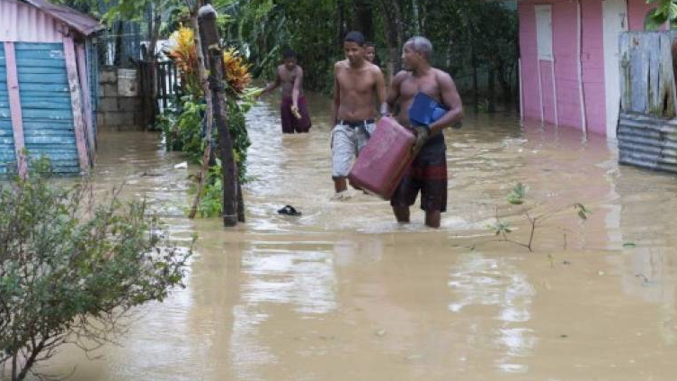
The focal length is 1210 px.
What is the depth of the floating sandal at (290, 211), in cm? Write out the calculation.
Opposite edges: (277, 210), (301, 212)
True span ≈ 21.7 cm
Apparent span = √((301 − 277)² + (212 − 210)²) = 24 px
Depth = focal length × true span / apparent span = 1210 × 21.7 / 24 = 1094.0 cm
